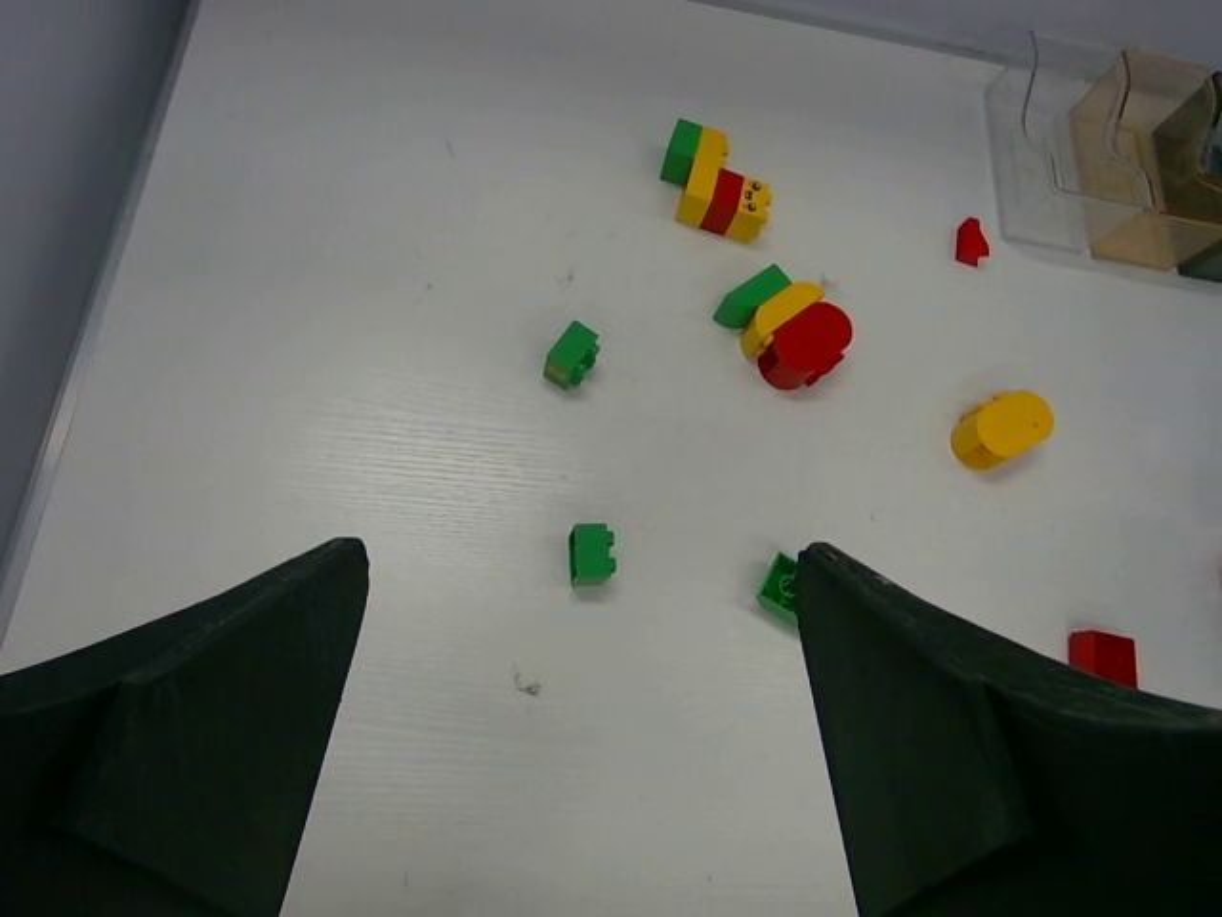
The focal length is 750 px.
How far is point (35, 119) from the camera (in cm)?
43.2
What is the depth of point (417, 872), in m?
0.390
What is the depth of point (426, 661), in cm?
42.3
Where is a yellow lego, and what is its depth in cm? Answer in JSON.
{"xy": [799, 295], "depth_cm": 50.2}
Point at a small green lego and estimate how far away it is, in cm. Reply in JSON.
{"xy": [575, 352], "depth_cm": 46.4}
